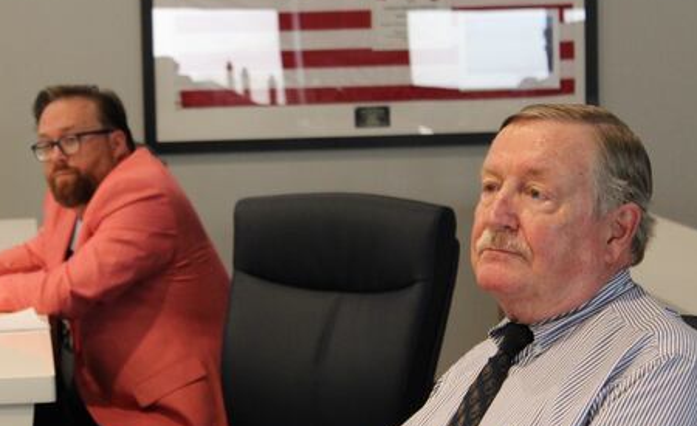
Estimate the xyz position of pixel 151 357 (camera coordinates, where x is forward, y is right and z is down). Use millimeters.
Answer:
(3410, -466, 340)

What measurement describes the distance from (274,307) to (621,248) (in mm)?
1246

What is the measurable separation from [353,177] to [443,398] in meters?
3.44

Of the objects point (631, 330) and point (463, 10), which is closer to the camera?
point (631, 330)

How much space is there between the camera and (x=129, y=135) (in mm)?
3798

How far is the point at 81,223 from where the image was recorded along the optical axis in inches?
146

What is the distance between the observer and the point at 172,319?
11.4 ft

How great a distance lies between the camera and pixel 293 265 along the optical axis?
3.07 m

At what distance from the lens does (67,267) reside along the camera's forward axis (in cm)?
339

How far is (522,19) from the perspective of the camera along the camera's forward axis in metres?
5.61

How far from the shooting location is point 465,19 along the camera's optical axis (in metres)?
5.58

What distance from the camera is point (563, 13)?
560cm

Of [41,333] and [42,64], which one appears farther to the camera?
[42,64]

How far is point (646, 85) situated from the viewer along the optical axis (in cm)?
567

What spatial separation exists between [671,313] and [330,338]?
1.23 metres

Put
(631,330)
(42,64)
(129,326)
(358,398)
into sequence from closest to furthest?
1. (631,330)
2. (358,398)
3. (129,326)
4. (42,64)

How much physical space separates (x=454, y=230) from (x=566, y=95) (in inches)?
114

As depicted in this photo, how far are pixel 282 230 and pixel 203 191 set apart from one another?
2501 millimetres

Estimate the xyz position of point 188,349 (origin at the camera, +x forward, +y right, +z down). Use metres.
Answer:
(3.43, -0.38, 0.32)

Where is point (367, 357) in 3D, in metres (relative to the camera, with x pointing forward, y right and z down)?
(2.89, 0.04, 0.29)

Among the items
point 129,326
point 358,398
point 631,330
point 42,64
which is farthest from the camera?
point 42,64

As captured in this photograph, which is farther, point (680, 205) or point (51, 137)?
point (680, 205)

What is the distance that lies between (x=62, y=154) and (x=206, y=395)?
775 mm
